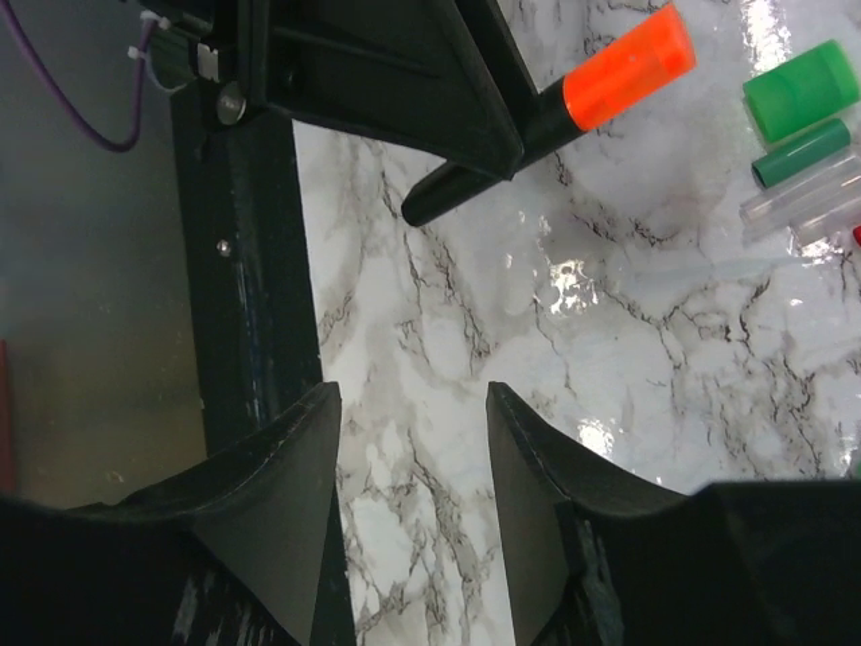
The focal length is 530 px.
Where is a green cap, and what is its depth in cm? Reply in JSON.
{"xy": [805, 90], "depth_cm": 19.2}
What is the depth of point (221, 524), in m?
0.067
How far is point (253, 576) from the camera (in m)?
0.078
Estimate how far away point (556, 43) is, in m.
0.254
